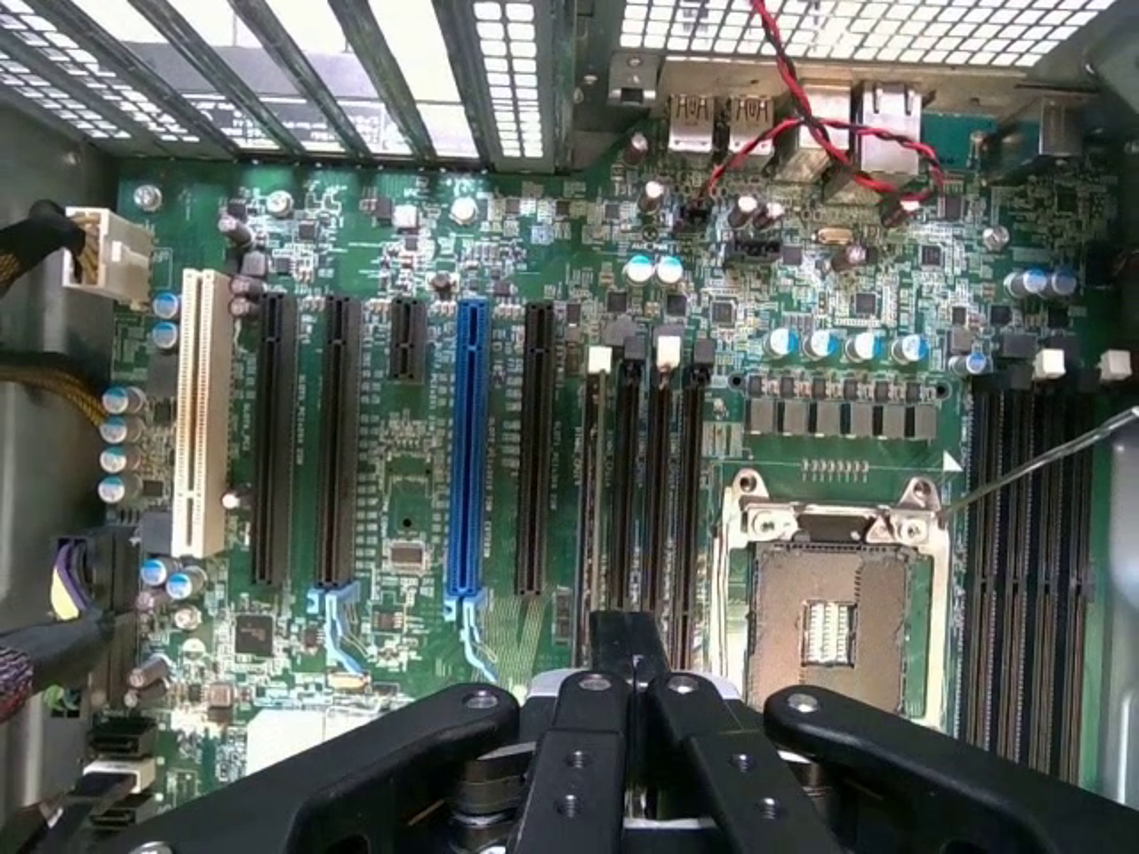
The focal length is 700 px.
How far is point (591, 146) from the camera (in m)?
0.226
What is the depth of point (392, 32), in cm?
14.9
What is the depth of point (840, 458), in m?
0.223
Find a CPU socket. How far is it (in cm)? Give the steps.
Pixel: (828, 614)
Edges: (750, 594), (949, 603)
Span in pixels = sqrt((949 - 750)^2 + (603 - 594)^2) = 199 px
Real span ≈ 6.5 cm
Depth = focal length * real span / span in pixels = 700 * 6.5 / 199 = 22.9 cm
